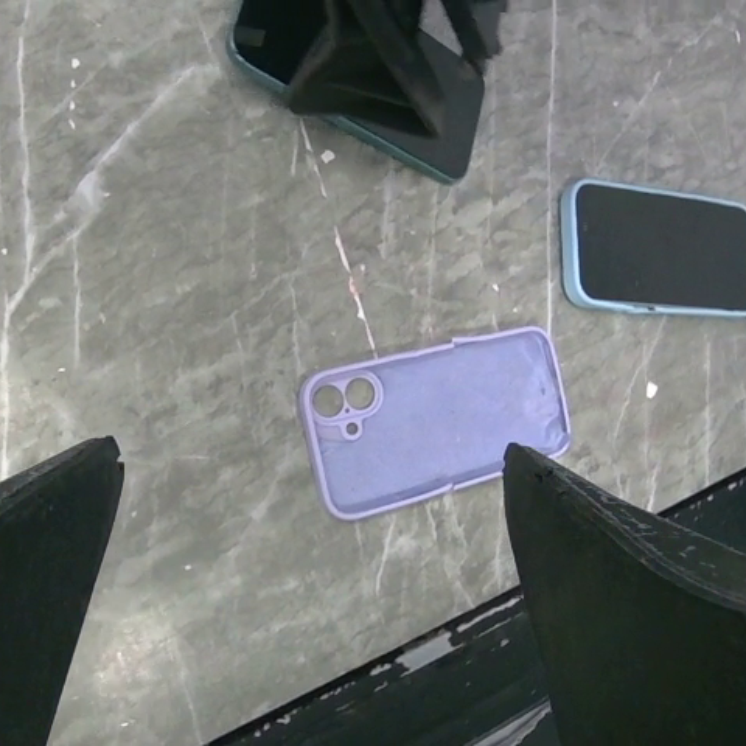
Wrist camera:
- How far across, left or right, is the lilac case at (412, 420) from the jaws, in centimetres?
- 4.6 centimetres to the right.
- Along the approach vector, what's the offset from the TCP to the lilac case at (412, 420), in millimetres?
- 127 millimetres along the approach axis.
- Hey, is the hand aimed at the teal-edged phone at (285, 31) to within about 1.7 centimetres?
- No.
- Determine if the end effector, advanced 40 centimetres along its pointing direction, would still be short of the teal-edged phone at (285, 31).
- No.
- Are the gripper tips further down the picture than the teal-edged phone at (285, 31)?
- Yes.
